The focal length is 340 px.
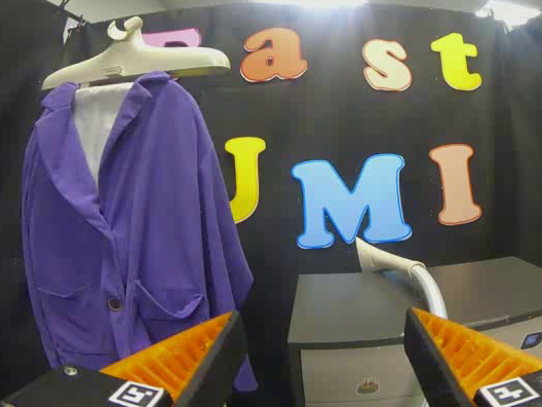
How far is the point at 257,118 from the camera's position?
3.302 feet

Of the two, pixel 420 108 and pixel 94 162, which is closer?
pixel 94 162

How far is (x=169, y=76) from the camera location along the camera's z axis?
1.580 feet

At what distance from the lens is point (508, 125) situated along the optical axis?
89.9 centimetres

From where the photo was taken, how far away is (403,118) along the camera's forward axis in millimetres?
969

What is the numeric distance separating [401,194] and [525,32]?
2.683ft

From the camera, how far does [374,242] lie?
3.189ft

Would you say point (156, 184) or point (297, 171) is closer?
point (156, 184)

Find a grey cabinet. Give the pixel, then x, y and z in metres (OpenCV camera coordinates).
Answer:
(365, 308), at (0.145, 0.196, 0.500)

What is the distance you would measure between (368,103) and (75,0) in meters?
2.087

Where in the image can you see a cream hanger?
[140, 59]

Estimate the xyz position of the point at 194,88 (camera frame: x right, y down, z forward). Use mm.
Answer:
(-258, -413, 1011)

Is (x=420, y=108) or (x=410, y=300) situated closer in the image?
(x=410, y=300)

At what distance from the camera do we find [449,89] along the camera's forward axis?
946 millimetres

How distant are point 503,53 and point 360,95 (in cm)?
60.1

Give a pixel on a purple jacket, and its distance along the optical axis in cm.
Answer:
(128, 222), 44.9 cm

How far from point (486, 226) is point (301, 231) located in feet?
2.018

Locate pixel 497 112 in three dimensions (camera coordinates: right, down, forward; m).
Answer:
(0.767, -0.347, 0.923)

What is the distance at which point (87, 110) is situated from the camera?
0.484m

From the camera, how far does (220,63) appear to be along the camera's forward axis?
0.494 metres
